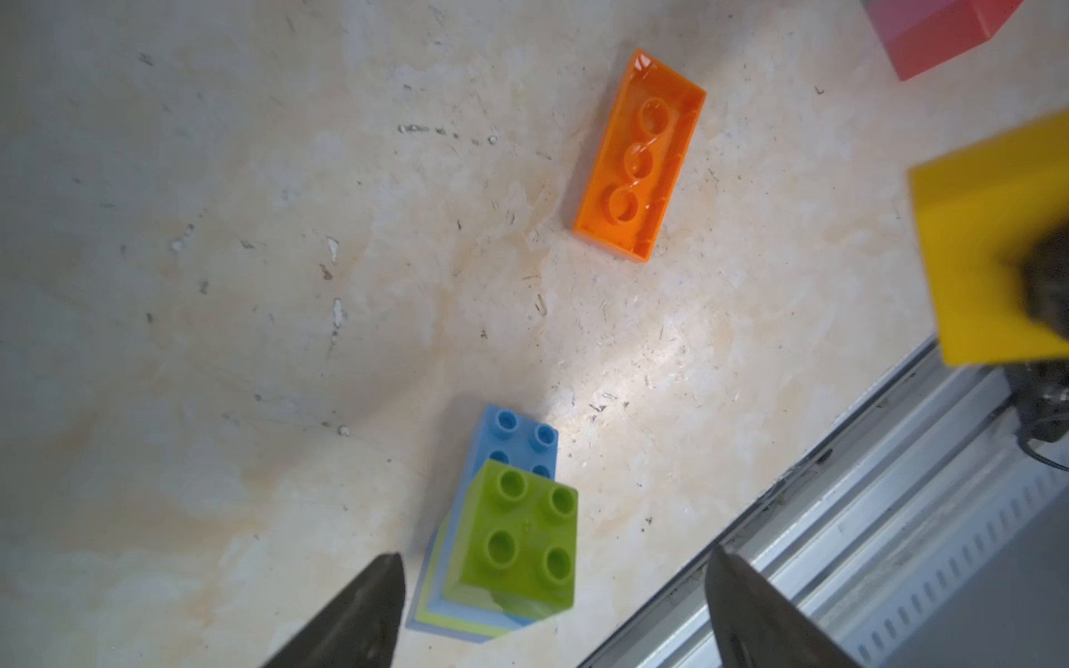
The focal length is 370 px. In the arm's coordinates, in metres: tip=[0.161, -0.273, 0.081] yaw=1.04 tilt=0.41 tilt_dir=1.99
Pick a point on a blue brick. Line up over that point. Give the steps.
Blue brick: at (510, 439)
Going straight down, the gripper lands at: (544, 556)
Error right in the image ≈ -0.002 m
Error up in the image ≈ 0.016 m
Image right, in the arm's axes = (cos(yaw), sin(yaw)) = (cos(1.04), sin(1.04)) = (0.506, 0.862)
Image up, in the arm's axes = (-sin(yaw), cos(yaw)) = (-0.862, 0.506)
Move = error right × image right + error up × image up = -0.002 × (0.506, 0.862) + 0.016 × (-0.862, 0.506) = (-0.015, 0.006) m
Target = tip + move = (0.161, -0.273) + (-0.015, 0.006) = (0.146, -0.267) m
Distance to move = √((-0.015)² + 0.006²) = 0.016 m
Already lined up (within 0.02 m)? 0.016 < 0.02, so yes
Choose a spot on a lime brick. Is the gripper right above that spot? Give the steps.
Lime brick: at (521, 536)
Going straight down, the gripper lands at: (544, 556)
Error right in the image ≈ -0.005 m
Error up in the image ≈ 0.004 m
Image right, in the arm's axes = (cos(yaw), sin(yaw)) = (cos(1.04), sin(1.04)) = (0.506, 0.862)
Image up, in the arm's axes = (-sin(yaw), cos(yaw)) = (-0.862, 0.506)
Move = error right × image right + error up × image up = -0.005 × (0.506, 0.862) + 0.004 × (-0.862, 0.506) = (-0.006, -0.002) m
Target = tip + move = (0.161, -0.273) + (-0.006, -0.002) = (0.155, -0.275) m
Distance to move = √((-0.006)² + (-0.002)²) = 0.006 m
Lined up (within 0.02 m)? 0.006 < 0.02, so yes
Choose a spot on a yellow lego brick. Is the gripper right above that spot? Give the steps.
Yellow lego brick: at (993, 191)
Going straight down, the gripper lands at: (544, 556)
Error right in the image ≈ 0.050 m
Error up in the image ≈ 0.076 m
Image right, in the arm's axes = (cos(yaw), sin(yaw)) = (cos(1.04), sin(1.04)) = (0.506, 0.862)
Image up, in the arm's axes = (-sin(yaw), cos(yaw)) = (-0.862, 0.506)
Move = error right × image right + error up × image up = 0.050 × (0.506, 0.862) + 0.076 × (-0.862, 0.506) = (-0.040, 0.082) m
Target = tip + move = (0.161, -0.273) + (-0.040, 0.082) = (0.121, -0.191) m
Distance to move = √((-0.040)² + 0.082²) = 0.091 m
Lined up (within 0.02 m)? 0.091 ≥ 0.02, so no
